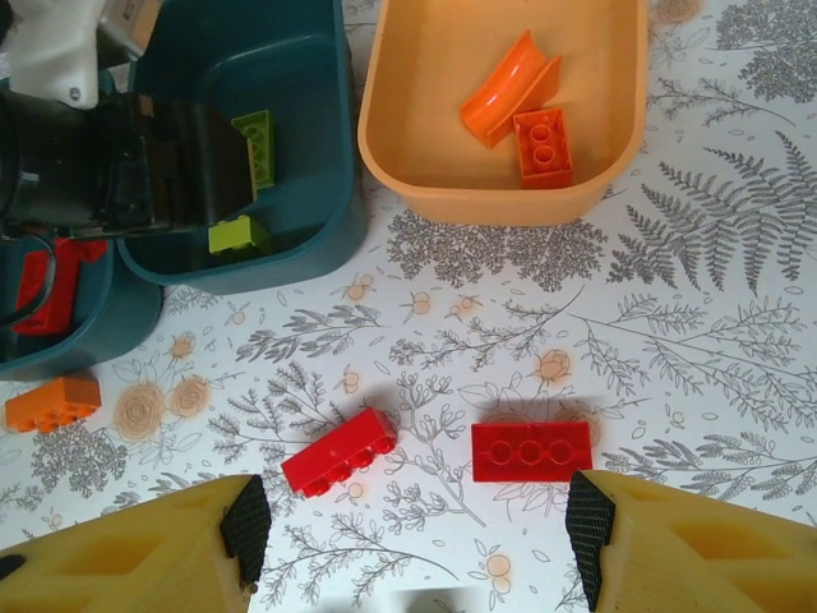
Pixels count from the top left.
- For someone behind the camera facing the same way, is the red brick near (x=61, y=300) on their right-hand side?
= no
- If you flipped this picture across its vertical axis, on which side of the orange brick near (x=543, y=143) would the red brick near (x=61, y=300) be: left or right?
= right
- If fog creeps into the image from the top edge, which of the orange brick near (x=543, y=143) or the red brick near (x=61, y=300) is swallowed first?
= the orange brick
